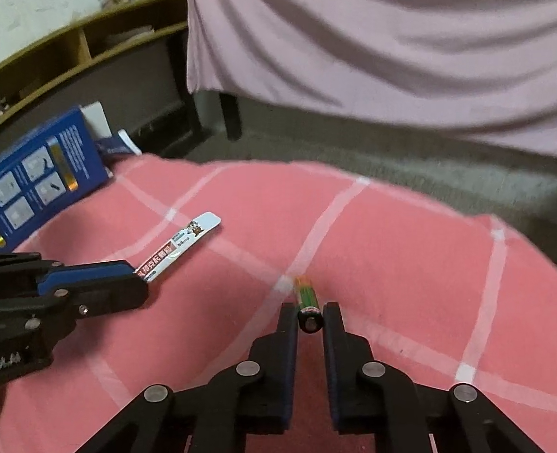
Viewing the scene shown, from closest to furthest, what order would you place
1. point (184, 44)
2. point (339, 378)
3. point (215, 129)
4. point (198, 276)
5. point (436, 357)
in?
point (339, 378)
point (436, 357)
point (198, 276)
point (184, 44)
point (215, 129)

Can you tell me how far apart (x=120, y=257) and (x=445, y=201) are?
956mm

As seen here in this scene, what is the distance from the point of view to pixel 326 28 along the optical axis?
71.3cm

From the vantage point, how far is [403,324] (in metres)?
0.129

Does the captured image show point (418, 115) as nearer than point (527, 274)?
No

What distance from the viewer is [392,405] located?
59 millimetres

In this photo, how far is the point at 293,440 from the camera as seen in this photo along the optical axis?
0.316ft

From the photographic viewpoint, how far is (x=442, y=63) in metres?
0.608

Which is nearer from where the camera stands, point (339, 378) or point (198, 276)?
point (339, 378)

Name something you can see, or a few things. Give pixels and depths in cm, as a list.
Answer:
- green cylindrical battery (307, 301): 12.8 cm

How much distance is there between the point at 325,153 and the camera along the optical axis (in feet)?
3.748

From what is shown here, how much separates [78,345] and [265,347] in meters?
0.119

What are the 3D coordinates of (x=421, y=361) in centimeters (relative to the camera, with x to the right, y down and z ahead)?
(6.4, 6.1, 11.3)

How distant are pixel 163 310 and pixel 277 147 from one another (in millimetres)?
1143

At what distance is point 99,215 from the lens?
8.43 inches

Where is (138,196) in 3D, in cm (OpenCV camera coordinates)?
(-11.8, -2.5, 23.0)

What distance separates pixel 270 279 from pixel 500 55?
0.795 meters

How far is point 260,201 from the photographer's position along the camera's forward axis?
205mm
